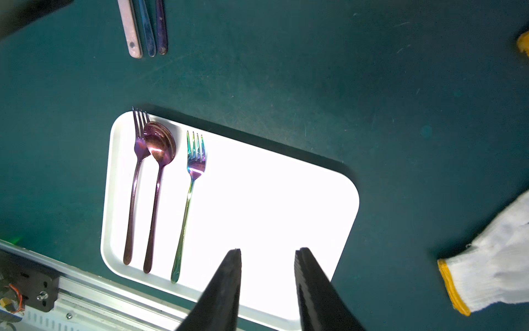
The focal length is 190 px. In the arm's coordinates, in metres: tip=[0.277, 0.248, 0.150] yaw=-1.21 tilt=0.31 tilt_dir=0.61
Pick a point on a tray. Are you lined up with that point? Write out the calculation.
Tray: at (270, 203)
Going straight down, the gripper lands at: (277, 185)
Error right in the image ≈ -0.008 m
Error up in the image ≈ -0.023 m
Image right, in the arm's axes = (cos(yaw), sin(yaw)) = (cos(-1.21), sin(-1.21)) = (0.353, -0.936)
Image up, in the arm's axes = (-sin(yaw), cos(yaw)) = (0.936, 0.353)
Move = error right × image right + error up × image up = -0.008 × (0.353, -0.936) + (-0.023) × (0.936, 0.353) = (-0.024, -0.001) m
Goal = tip + move = (0.277, 0.248) + (-0.024, -0.001) = (0.253, 0.247) m
Length of the move = √((-0.024)² + (-0.001)²) = 0.024 m
Lined up (within 0.02 m)? 0.024 ≥ 0.02, so no
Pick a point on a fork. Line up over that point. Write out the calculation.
Fork: at (197, 156)
Going straight down, the gripper lands at: (277, 185)
Error right in the image ≈ -0.099 m
Error up in the image ≈ 0.033 m
Image right, in the arm's axes = (cos(yaw), sin(yaw)) = (cos(-1.21), sin(-1.21)) = (0.353, -0.936)
Image up, in the arm's axes = (-sin(yaw), cos(yaw)) = (0.936, 0.353)
Move = error right × image right + error up × image up = -0.099 × (0.353, -0.936) + 0.033 × (0.936, 0.353) = (-0.004, 0.104) m
Goal = tip + move = (0.277, 0.248) + (-0.004, 0.104) = (0.273, 0.352) m
Length of the move = √((-0.004)² + 0.104²) = 0.104 m
Lined up before the move (within 0.02 m)? 0.104 ≥ 0.02, so no
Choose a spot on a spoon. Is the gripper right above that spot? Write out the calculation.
Spoon: at (158, 138)
Going straight down, the gripper lands at: (277, 185)
Error right in the image ≈ -0.140 m
Error up in the image ≈ 0.054 m
Image right, in the arm's axes = (cos(yaw), sin(yaw)) = (cos(-1.21), sin(-1.21)) = (0.353, -0.936)
Image up, in the arm's axes = (-sin(yaw), cos(yaw)) = (0.936, 0.353)
Move = error right × image right + error up × image up = -0.140 × (0.353, -0.936) + 0.054 × (0.936, 0.353) = (0.001, 0.150) m
Goal = tip + move = (0.277, 0.248) + (0.001, 0.150) = (0.278, 0.398) m
Length of the move = √(0.001² + 0.150²) = 0.150 m
Lined up (within 0.02 m)? 0.150 ≥ 0.02, so no
